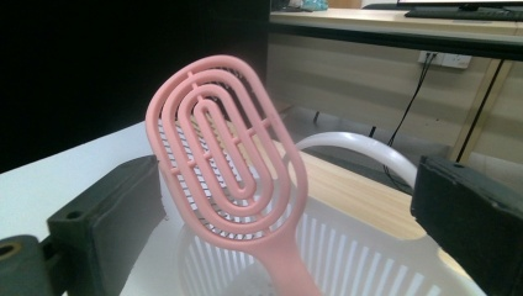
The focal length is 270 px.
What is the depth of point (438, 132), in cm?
119.2
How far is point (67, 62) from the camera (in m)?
0.986
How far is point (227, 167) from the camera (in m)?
0.148
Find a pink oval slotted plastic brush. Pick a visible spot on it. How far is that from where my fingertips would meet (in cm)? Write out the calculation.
Where the fingertips would meet: at (282, 163), depth ≈ 11.2 cm
Pink oval slotted plastic brush: at (230, 176), depth ≈ 14.9 cm
Ahead = object depth − fingertip depth = 14.9 − 11.2 = 3.7 cm
Right of the fingertips ≈ -2.6 cm
Down from the fingertips ≈ 1.0 cm
Distance = √(ahead² + right² + down²) = √(3.7² + (-2.6)² + 1.0²) = 4.6 cm
